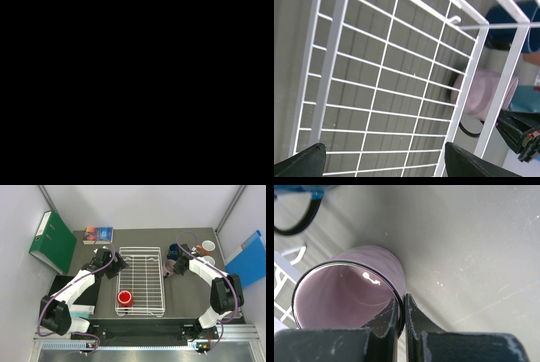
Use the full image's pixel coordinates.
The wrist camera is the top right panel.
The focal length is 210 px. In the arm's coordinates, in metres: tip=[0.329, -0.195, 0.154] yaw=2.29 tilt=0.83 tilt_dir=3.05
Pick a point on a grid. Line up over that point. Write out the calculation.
Grid: pixel (386, 99)
Going straight down, the gripper lands at: (313, 107)
Error right in the image: about 0.109 m
Error up in the image: about -0.006 m (as if seen from straight overhead; perspective puts the point's pixel above the landing spot)
Image right, in the arm's axes = (cos(yaw), sin(yaw)) = (cos(2.29), sin(2.29)) = (-0.659, 0.752)
Image up, in the arm's axes = (-sin(yaw), cos(yaw)) = (-0.752, -0.659)
Move = error right * image right + error up * image up = 0.109 * (-0.659, 0.752) + (-0.006) * (-0.752, -0.659) = (-0.067, 0.086) m
Target = tip + move = (0.329, -0.195) + (-0.067, 0.086) = (0.262, -0.109) m
Distance to move = sqrt((-0.067)^2 + 0.086^2) = 0.109 m
Lined up already (within 0.02 m)? 0.109 >= 0.02, so no
